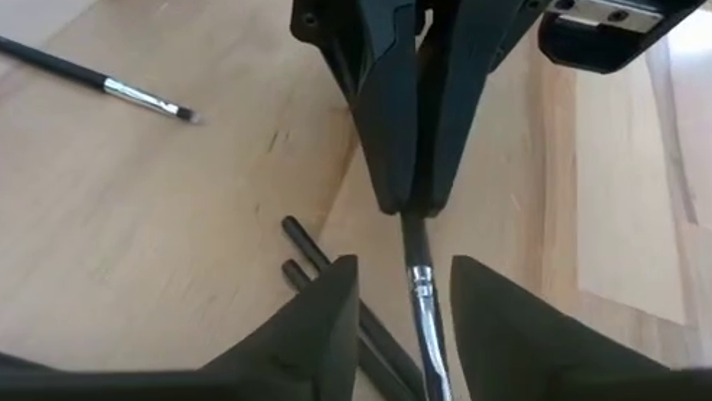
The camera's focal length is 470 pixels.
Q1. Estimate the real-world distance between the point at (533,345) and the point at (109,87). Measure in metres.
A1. Approx. 0.179 metres.

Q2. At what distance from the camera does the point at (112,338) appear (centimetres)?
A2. Approx. 13.1 centimetres.

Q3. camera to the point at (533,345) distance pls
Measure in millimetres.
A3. Approx. 66 millimetres.

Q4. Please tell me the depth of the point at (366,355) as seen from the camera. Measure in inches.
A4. Approx. 5.3 inches.

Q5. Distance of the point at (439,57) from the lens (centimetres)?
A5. Approx. 12.0 centimetres.

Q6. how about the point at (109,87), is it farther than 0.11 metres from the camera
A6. Yes.

